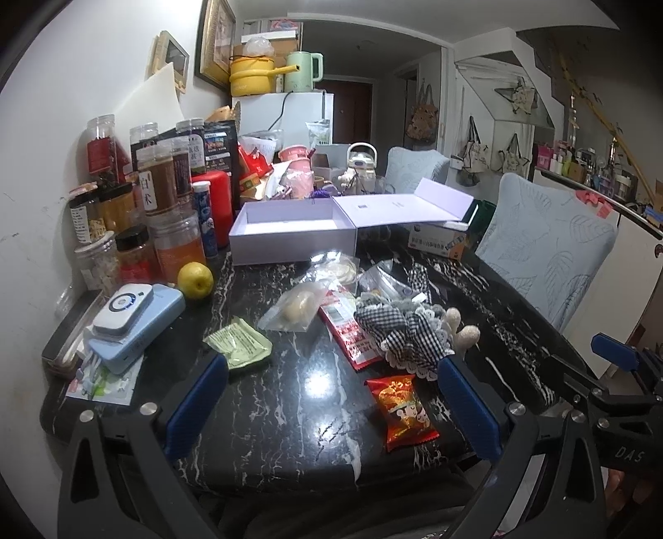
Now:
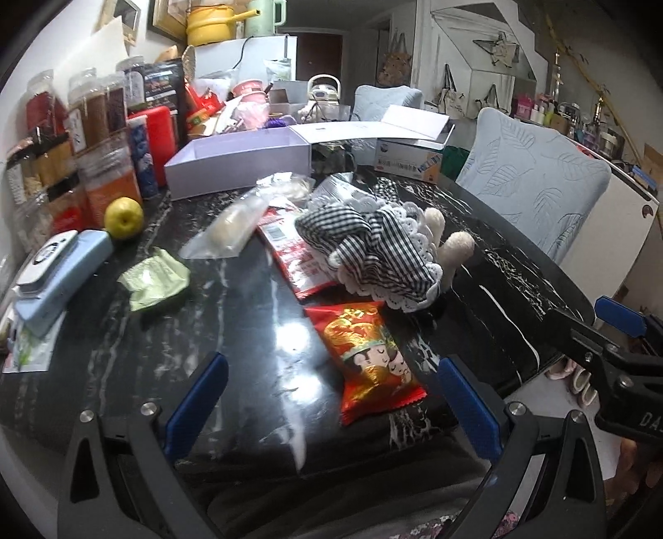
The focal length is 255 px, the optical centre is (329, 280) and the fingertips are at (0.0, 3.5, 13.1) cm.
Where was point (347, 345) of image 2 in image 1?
[392, 404]
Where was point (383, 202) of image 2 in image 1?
[419, 302]
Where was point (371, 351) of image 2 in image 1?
[406, 408]
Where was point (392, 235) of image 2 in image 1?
[424, 331]
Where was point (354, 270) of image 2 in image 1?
[397, 352]
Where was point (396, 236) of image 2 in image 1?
[426, 331]
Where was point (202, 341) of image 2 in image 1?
[285, 396]
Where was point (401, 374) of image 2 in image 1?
[423, 421]
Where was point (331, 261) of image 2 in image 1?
[381, 346]
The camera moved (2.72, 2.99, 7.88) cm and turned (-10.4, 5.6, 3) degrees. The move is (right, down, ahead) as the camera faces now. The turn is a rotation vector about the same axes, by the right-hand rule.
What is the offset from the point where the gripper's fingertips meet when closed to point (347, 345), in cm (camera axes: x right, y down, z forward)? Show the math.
Same point in image 1: (392, 404)
Lens distortion: too large to triangulate
Depth ≈ 12.2 cm
Right of the camera = (x - centre x) * depth / focal length = (347 - 329) * 12.2 / 255 = 0.9 cm
Down from the camera = (y - centre y) * depth / focal length = (345 - 280) * 12.2 / 255 = 3.1 cm
Offset = (right, down, depth) - fingertips = (0.9, 3.1, 12.2) - (0.0, 3.5, 13.1) = (0.9, -0.4, -0.9) cm
Between the fingers? yes
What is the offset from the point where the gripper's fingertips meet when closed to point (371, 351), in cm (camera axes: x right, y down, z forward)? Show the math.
Same point in image 1: (406, 408)
Lens distortion: too large to triangulate
Depth ≈ 11.9 cm
Right of the camera ≈ 2.0 cm
Down from the camera ≈ 3.5 cm
Offset = (right, down, depth) - fingertips = (2.0, 3.5, 11.9) - (0.0, 3.5, 13.1) = (2.0, 0.0, -1.2) cm
Between the fingers? maybe
